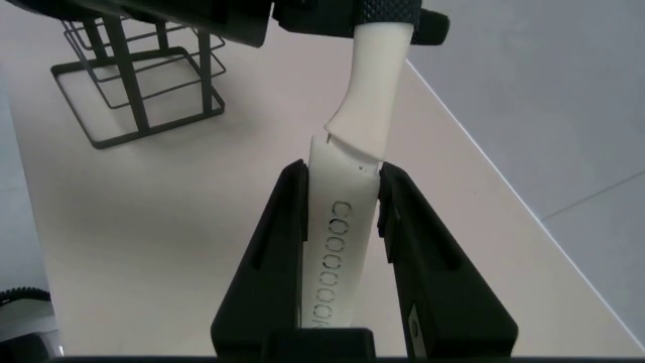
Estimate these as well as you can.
### Is distance camera to point (607, 62) smaller than 200 mm?
No

### what depth is point (352, 172) at
Use a full sentence.
In this image, the depth of point (352, 172) is roughly 113 mm.

### How much further from the camera does point (25, 325) appear to be than point (498, 74)? Use a full sentence.
Compared with point (498, 74), point (25, 325) is farther from the lens by 194 mm.

### checking depth order, point (147, 68) or point (68, 323) nearer the camera? Use a full sentence.
In this photo, of point (147, 68) and point (68, 323), the one closer to the camera is point (68, 323).

### Let me know the depth of point (636, 39). Use a full sentence.
The camera is separated from point (636, 39) by 346 mm.

### What's the as-the-crow-flies distance from point (498, 74) to point (68, 323)? Use a full sentence.
Going straight from point (498, 74) to point (68, 323) covers 569 mm.

### Distance from point (636, 39) to point (607, 62)? Use a full sentence.
The straight-line distance between point (607, 62) and point (636, 39) is 29 mm.

